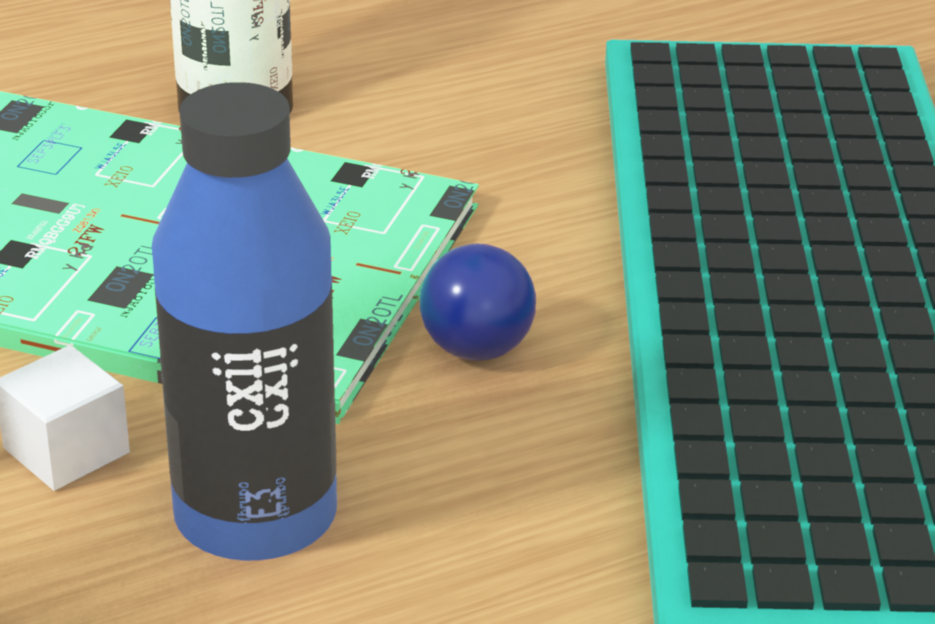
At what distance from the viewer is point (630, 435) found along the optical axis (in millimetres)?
693

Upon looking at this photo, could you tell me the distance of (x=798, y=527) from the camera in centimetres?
63.1

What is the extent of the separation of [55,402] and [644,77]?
310mm

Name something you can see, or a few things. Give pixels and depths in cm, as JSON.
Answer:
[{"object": "bottle", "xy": [245, 333], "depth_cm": 59.1}, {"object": "cube", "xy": [63, 417], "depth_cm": 65.2}]

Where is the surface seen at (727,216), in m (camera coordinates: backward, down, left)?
(-0.772, -0.035, -0.095)

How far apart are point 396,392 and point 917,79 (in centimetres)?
28.7

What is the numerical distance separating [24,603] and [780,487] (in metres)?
0.23

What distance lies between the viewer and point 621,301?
0.76 meters

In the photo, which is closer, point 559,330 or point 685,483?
point 685,483

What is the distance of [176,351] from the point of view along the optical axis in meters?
0.60

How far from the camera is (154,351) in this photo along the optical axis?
0.71m

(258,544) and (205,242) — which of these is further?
(258,544)

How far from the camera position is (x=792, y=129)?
2.704 feet

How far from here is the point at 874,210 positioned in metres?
0.78

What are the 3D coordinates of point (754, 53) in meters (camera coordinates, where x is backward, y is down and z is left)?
(-0.875, -0.107, -0.119)

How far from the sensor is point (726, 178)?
0.79 m

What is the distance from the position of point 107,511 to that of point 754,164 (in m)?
0.29

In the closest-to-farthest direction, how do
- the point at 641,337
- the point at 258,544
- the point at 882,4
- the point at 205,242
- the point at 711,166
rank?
the point at 205,242 < the point at 258,544 < the point at 641,337 < the point at 711,166 < the point at 882,4
